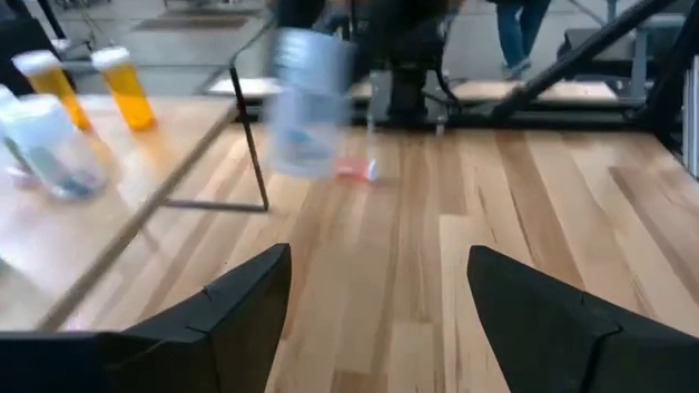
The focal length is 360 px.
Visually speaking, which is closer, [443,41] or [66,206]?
[66,206]

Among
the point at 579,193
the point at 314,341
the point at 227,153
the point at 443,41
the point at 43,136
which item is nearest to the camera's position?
the point at 43,136

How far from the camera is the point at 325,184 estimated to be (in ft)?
1.569

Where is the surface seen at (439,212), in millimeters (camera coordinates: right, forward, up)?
(105, 422, -18)

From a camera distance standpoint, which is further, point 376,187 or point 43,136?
point 376,187

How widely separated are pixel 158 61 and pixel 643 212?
3.737 meters

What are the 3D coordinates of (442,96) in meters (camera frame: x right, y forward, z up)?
(0.148, 0.571, 0.159)

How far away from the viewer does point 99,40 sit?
3.692 meters

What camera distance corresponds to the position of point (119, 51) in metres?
0.294

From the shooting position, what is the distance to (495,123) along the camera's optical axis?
553 millimetres

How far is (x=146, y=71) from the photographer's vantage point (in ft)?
10.279

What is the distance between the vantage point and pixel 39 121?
220mm

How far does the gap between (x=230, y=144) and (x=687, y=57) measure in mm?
638

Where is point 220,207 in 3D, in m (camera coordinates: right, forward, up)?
(-0.161, 0.455, -0.014)

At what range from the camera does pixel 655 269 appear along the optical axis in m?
0.339

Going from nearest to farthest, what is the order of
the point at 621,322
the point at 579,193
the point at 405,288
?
1. the point at 621,322
2. the point at 405,288
3. the point at 579,193

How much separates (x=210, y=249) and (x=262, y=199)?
0.081m

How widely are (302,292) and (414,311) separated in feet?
0.353

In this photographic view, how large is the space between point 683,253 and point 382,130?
0.395m

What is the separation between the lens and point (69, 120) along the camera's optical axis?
9.08 inches

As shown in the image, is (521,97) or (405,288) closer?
(405,288)

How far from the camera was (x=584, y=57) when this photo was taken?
469 millimetres

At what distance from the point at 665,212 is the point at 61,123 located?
56.6 centimetres
